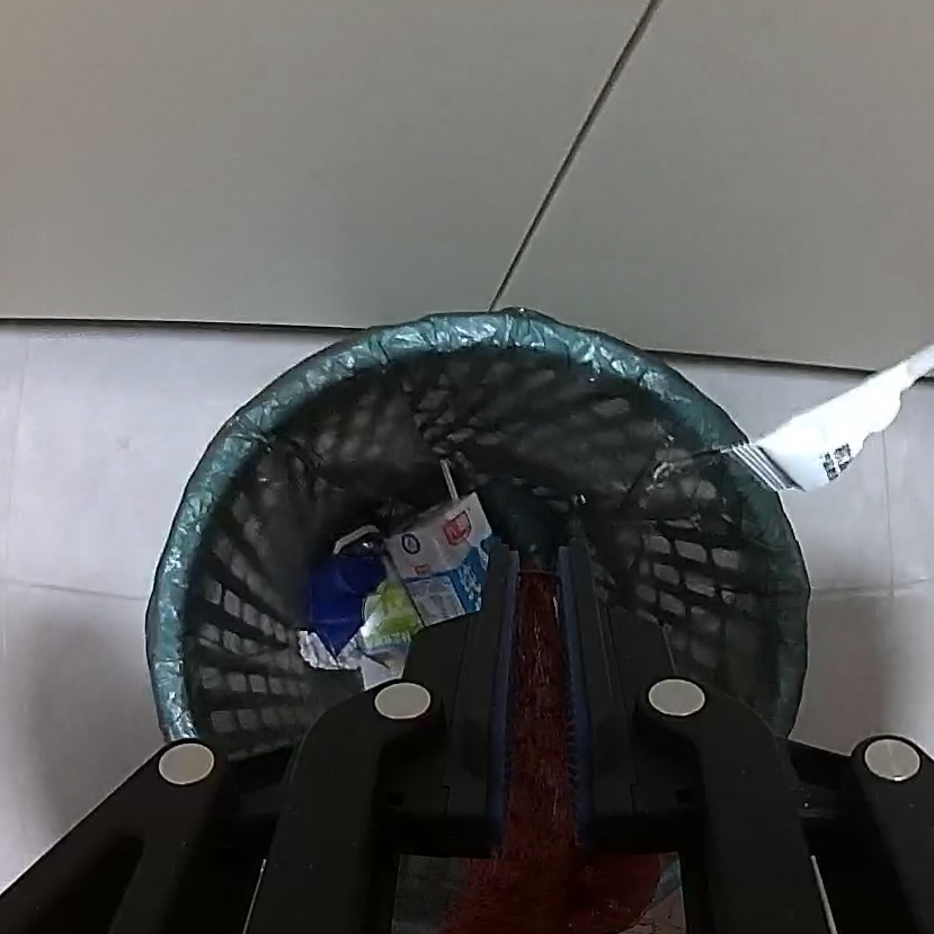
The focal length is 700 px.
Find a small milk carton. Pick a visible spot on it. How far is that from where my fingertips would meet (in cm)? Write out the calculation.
Where the fingertips would meet: at (531, 587), depth ≈ 13.1 cm
Small milk carton: at (442, 562), depth ≈ 42.9 cm
Forward = object depth − fingertip depth = 42.9 − 13.1 = 29.8 cm
Right of the fingertips ≈ -5.7 cm
Down from the fingertips ≈ 6.4 cm
Straight-line distance = √(forward² + right² + down²) = √(29.8² + (-5.7)² + 6.4²) = 31.0 cm
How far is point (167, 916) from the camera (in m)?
0.040
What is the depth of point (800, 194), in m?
0.264
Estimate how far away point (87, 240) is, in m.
0.288
